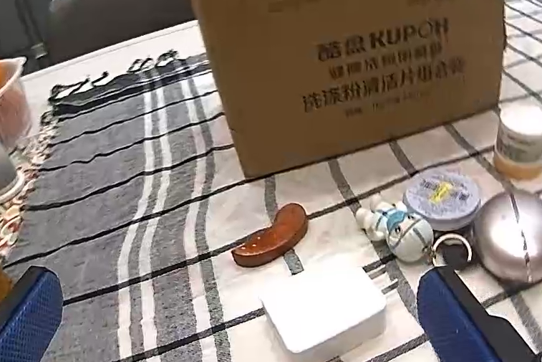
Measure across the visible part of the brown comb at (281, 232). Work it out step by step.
True size: about 5.3 cm
Edges: (243, 267), (305, 211)
Size in pixels = sqrt((305 - 243)^2 + (267 - 211)^2) = 84 px
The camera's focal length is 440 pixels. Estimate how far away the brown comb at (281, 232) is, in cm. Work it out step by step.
Distance = focal length * true size / size in pixels = 440 * 5.3 / 84 = 27.8 cm
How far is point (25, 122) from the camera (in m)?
0.50
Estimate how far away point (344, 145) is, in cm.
32.5
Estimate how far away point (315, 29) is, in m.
0.27
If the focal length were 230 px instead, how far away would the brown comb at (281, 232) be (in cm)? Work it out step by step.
Distance = focal length * true size / size in pixels = 230 * 5.3 / 84 = 14.5 cm
